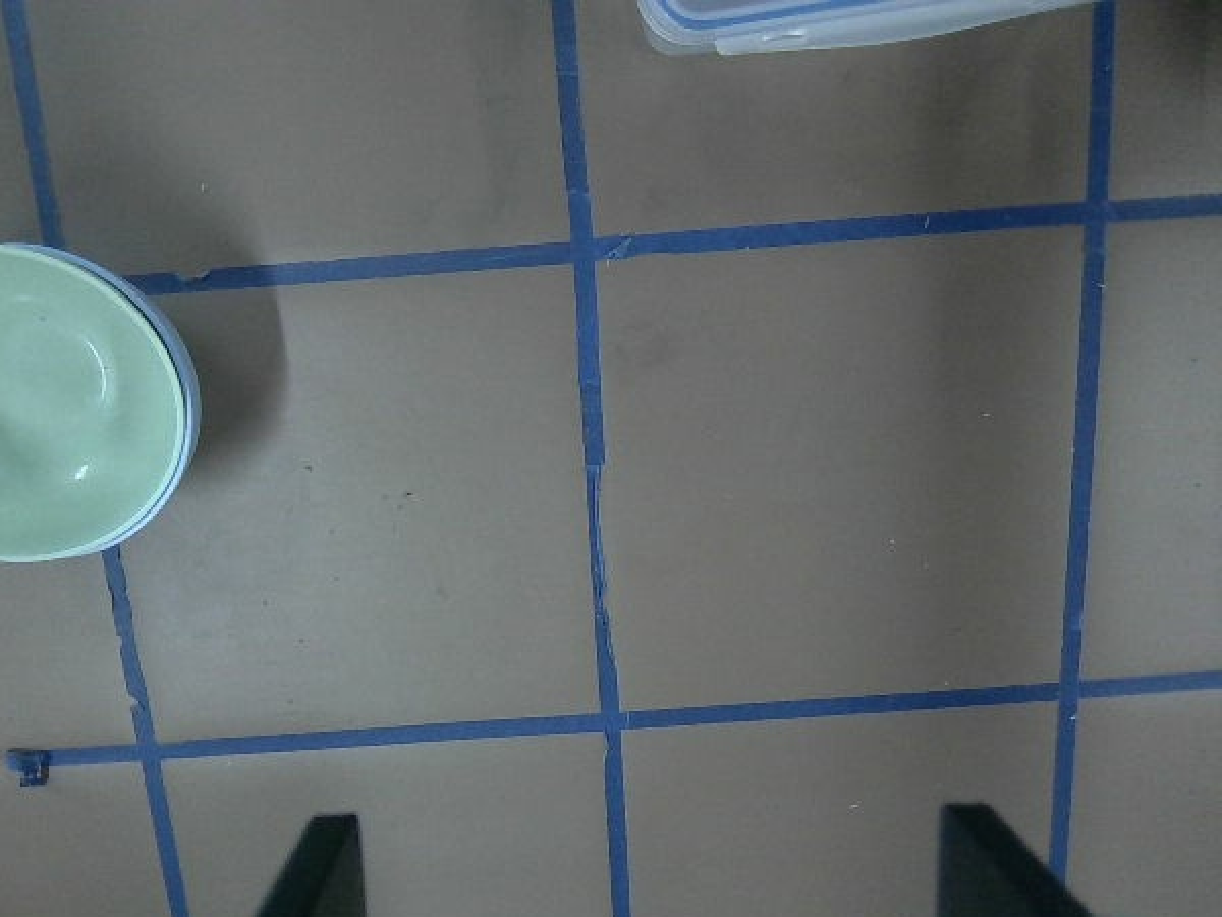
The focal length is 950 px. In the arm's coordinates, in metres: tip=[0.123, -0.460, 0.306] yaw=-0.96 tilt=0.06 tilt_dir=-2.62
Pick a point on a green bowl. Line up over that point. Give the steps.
Green bowl: pixel (51, 402)
Spot straight below the gripper: (603, 498)
Gap right in the picture ≈ -0.257 m
Gap up in the picture ≈ 0.054 m
Picture right, in the arm's axes = (cos(yaw), sin(yaw)) = (cos(-0.96), sin(-0.96)) = (0.574, -0.819)
Picture up, in the arm's axes = (-sin(yaw), cos(yaw)) = (0.819, 0.574)
Move = gap right × picture right + gap up × picture up = -0.257 × (0.574, -0.819) + 0.054 × (0.819, 0.574) = (-0.103, 0.241) m
Goal = tip + move = (0.123, -0.460) + (-0.103, 0.241) = (0.020, -0.219) m
Length of the move = √((-0.103)² + 0.241²) = 0.262 m
Lined up before moving (within 0.02 m)? 0.262 ≥ 0.02, so no
